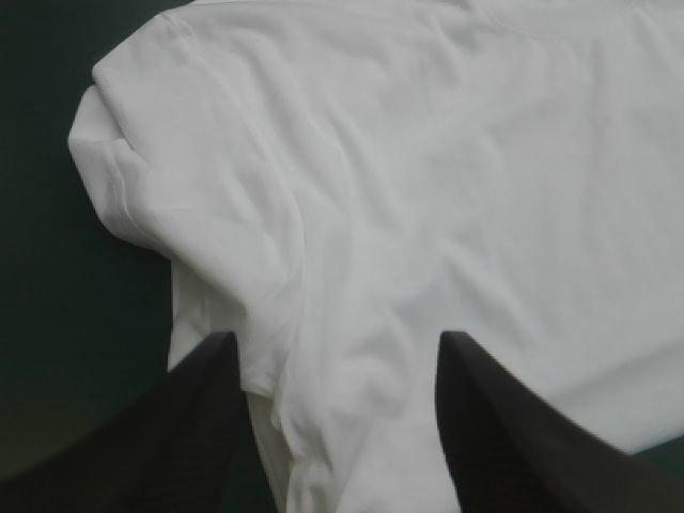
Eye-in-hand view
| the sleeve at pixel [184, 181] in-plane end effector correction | Left: 0.075 meters, up: 0.003 meters. |
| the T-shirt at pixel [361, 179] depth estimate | 0.287 meters. |
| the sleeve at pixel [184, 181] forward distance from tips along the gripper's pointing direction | 0.150 meters. |
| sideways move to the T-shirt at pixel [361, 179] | Right: 0.013 meters. |
